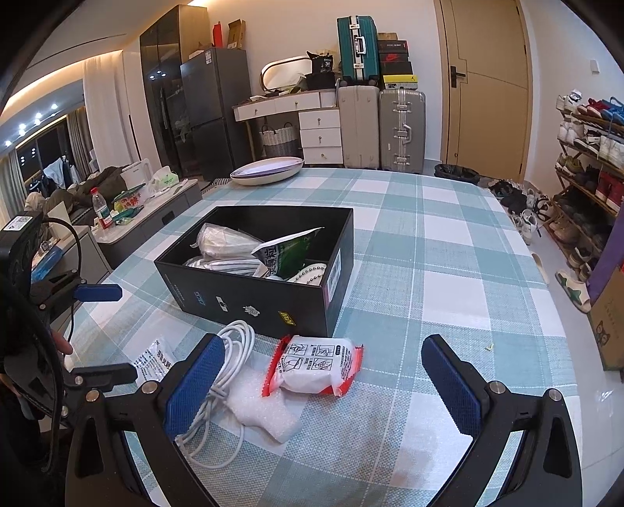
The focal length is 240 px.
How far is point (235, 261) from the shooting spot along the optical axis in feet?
0.717

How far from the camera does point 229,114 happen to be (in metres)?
1.792

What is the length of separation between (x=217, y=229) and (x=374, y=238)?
20.7 cm

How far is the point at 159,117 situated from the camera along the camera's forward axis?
1.932 m

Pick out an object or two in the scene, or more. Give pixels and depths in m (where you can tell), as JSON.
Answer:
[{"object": "black box", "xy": [250, 300], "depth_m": 0.183}, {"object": "dish", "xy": [267, 170]}]

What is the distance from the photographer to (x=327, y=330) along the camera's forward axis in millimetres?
181

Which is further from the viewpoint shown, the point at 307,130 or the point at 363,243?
the point at 307,130

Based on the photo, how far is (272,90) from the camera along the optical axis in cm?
183.9

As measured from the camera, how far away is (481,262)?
0.268 metres

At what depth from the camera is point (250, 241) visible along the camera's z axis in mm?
231

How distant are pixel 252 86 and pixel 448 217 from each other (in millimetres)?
2595

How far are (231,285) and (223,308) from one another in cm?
4.0

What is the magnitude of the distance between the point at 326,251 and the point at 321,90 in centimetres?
182.2

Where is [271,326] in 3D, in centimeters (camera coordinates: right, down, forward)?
(-4.5, 4.8, 19.8)

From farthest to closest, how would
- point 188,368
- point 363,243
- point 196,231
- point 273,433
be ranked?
point 363,243 > point 196,231 > point 273,433 > point 188,368

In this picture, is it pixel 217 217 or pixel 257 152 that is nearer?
pixel 217 217

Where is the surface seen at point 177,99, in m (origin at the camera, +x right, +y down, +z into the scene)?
(-1.610, -1.883, 1.754)

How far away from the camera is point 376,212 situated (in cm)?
38.6
